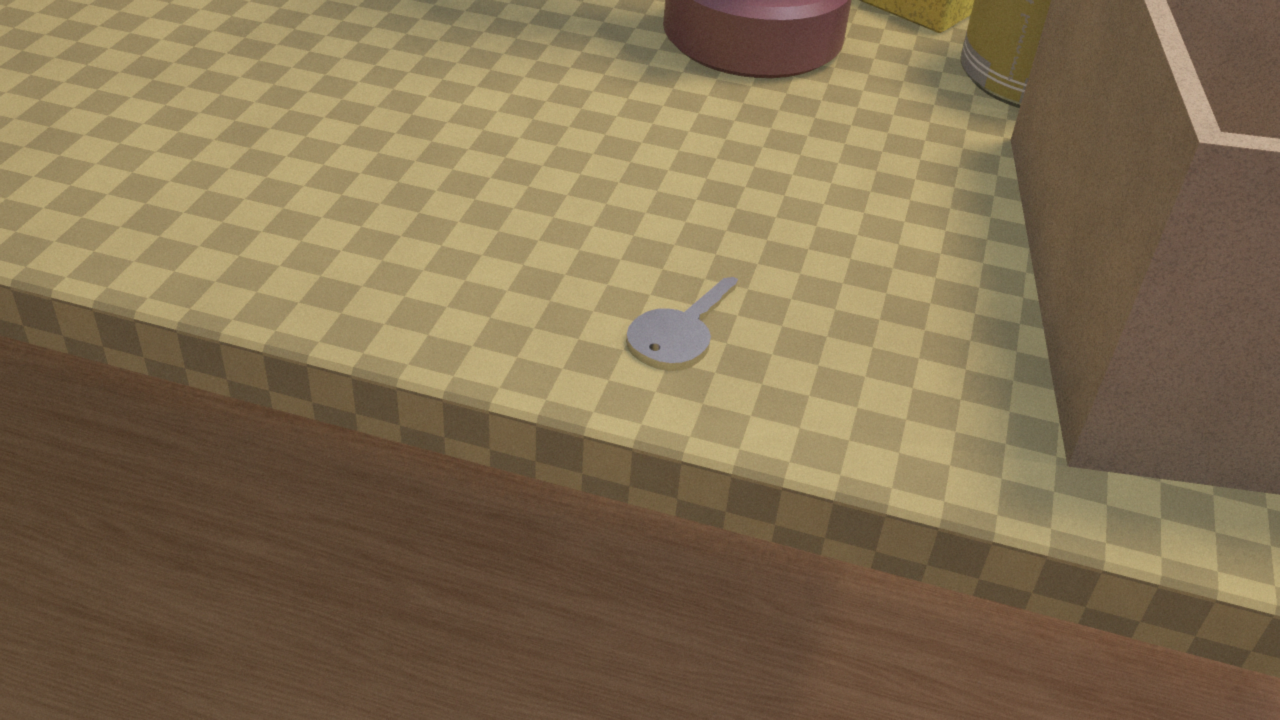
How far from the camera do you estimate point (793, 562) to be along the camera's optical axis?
4.584 ft

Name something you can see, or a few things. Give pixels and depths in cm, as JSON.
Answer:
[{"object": "key", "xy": [676, 332], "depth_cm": 43.8}]

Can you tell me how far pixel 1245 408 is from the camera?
38.2 centimetres

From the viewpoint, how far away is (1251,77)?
1.695 feet

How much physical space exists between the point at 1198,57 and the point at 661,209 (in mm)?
226

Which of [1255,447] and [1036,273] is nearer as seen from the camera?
[1255,447]

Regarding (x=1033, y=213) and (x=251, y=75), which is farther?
(x=251, y=75)

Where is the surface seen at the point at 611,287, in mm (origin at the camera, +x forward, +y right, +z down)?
(461, -10, -26)

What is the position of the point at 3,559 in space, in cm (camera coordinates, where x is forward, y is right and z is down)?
(133.5, -66.6, 20.9)

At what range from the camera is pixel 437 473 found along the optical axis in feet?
4.80

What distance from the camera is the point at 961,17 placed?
634 mm

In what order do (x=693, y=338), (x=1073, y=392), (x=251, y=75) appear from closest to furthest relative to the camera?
(x=1073, y=392) → (x=693, y=338) → (x=251, y=75)

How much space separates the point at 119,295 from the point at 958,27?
16.36 inches

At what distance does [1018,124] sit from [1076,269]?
13.9 centimetres

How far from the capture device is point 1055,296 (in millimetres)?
448

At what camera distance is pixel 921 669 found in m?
1.30

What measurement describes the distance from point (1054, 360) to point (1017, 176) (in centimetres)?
12.3

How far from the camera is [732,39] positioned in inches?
22.40
